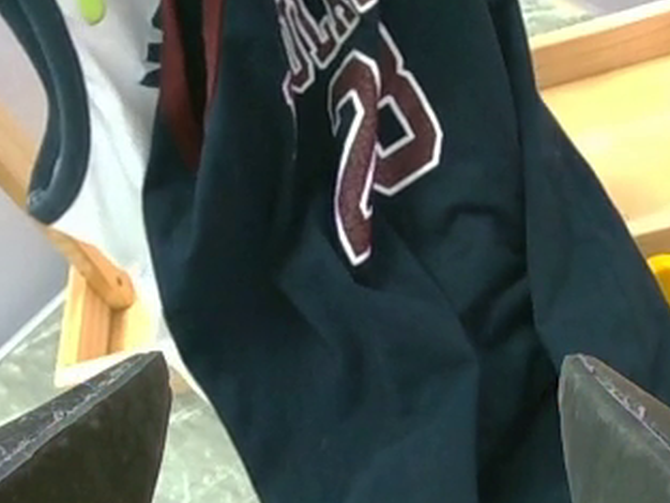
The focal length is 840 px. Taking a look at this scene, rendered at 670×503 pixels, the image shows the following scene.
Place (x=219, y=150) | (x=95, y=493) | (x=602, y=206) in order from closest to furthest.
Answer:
(x=95, y=493), (x=219, y=150), (x=602, y=206)

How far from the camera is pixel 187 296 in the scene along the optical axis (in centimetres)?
47.1

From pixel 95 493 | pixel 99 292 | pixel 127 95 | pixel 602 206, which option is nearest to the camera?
pixel 95 493

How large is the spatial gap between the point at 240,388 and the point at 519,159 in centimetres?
22.7

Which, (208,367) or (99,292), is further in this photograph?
(99,292)

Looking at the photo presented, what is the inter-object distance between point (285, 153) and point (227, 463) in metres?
0.261

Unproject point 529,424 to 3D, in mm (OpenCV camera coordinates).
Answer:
(116, 103, 491)

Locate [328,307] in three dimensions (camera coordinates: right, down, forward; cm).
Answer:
(-0.3, 3.3, 49.9)

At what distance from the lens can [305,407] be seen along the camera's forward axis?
537 mm

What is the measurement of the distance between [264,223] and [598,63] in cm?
39.6

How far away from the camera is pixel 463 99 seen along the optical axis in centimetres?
51.7

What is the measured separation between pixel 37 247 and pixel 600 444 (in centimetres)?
73.8

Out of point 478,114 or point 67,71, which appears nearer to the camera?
point 67,71

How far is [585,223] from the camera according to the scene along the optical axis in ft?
1.726

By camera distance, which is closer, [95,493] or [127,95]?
[95,493]

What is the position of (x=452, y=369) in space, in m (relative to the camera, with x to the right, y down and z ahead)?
(0.070, 0.069, 0.491)

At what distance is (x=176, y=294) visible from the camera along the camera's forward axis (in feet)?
1.560

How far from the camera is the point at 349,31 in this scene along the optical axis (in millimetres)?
469

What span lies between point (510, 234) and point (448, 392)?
0.112 metres

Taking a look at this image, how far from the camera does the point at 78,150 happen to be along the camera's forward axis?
0.487m

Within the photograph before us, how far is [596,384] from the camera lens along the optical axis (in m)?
0.122

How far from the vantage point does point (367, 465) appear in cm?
46.8

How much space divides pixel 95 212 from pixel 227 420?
15.3 cm
